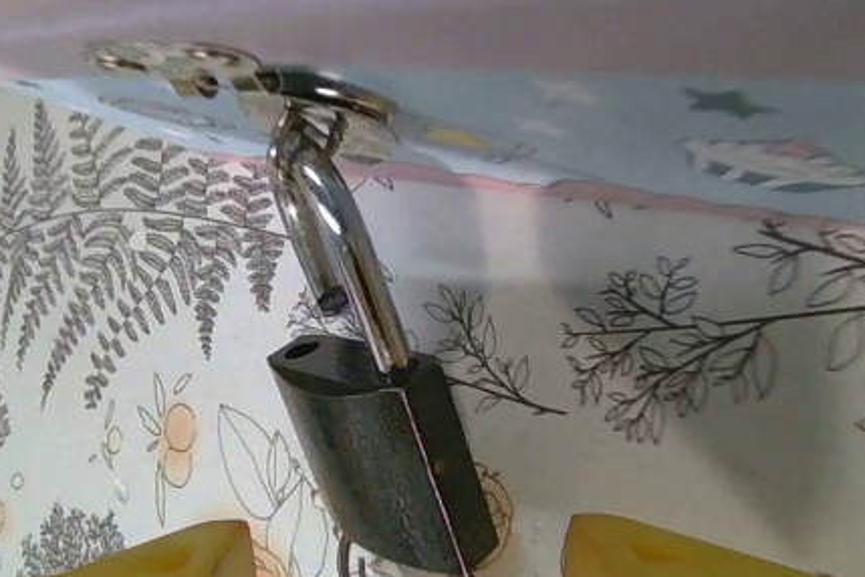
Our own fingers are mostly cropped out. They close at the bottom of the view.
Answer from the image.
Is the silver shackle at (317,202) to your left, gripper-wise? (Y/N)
Y
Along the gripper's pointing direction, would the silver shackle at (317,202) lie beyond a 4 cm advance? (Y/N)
N
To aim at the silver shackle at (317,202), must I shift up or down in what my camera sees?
up
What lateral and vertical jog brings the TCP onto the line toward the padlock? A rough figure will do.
left 1 cm, then up 1 cm
